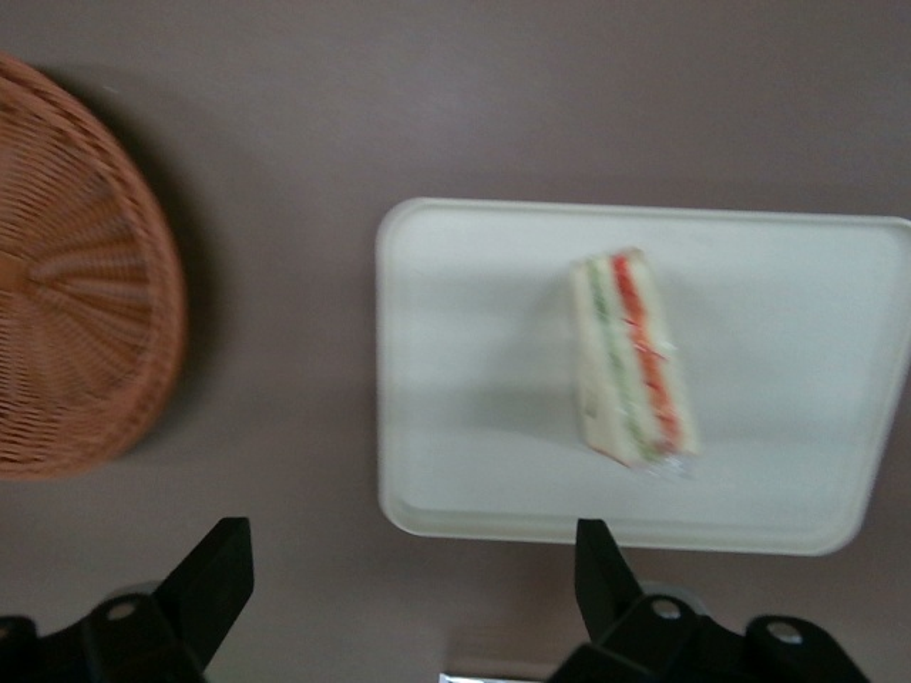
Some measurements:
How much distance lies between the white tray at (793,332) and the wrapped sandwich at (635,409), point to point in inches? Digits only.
6.2
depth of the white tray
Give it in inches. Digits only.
15.6
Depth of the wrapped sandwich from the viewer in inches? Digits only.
13.0
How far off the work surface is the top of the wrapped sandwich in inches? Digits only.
4.0
